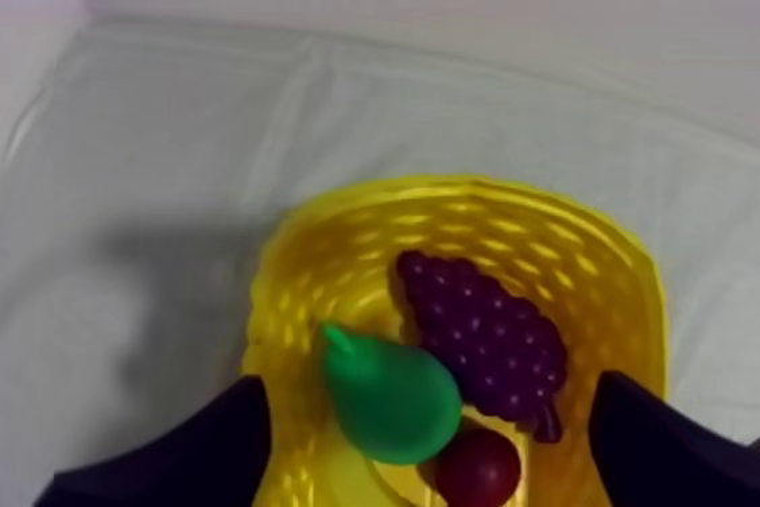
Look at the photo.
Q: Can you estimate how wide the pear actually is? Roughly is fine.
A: About 7 cm
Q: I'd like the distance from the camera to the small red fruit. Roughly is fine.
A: About 26 cm
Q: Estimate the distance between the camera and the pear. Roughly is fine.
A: About 26 cm
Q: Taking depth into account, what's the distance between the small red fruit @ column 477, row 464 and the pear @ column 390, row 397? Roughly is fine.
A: About 6 cm
